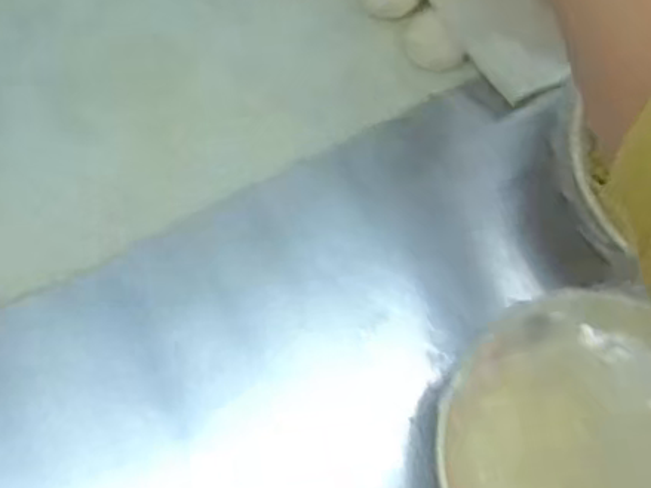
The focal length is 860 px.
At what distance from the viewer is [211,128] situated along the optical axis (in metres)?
0.582

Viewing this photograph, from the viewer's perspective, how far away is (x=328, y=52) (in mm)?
596

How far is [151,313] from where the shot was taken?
54.2 cm

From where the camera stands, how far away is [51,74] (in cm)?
58.4

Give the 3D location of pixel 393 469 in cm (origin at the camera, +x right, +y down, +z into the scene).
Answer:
(3.9, 13.1, 52.3)

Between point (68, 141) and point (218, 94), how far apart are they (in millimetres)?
108

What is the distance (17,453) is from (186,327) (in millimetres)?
124

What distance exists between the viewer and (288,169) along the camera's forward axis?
0.572 metres

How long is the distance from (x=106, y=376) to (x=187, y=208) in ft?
0.390

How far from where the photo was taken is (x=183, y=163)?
57.4cm

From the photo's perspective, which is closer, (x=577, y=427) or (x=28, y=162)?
(x=577, y=427)

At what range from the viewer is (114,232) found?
1.829 feet

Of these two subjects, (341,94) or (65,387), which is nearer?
(65,387)

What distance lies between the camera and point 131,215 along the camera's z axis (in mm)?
561

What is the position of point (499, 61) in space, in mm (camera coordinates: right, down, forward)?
(117, -126, 589)

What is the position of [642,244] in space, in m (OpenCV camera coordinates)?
(0.115, -0.001, 0.323)

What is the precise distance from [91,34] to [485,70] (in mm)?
279

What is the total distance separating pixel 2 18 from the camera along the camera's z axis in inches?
23.25

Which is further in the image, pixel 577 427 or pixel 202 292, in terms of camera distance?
pixel 202 292

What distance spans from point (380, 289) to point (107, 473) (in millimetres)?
200

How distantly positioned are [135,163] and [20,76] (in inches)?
4.16
